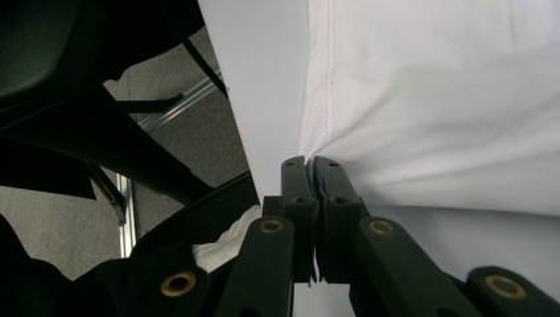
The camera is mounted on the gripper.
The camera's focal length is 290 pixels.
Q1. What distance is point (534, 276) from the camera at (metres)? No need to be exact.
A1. ~0.09 m.

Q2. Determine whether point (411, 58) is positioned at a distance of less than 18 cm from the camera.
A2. Yep.

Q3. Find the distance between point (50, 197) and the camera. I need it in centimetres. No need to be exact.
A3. ~143 cm.

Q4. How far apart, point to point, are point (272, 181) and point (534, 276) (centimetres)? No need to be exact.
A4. ~10 cm.

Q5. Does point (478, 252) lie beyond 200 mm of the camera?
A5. Nope.

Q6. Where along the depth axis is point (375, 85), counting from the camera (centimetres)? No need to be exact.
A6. ~11 cm.

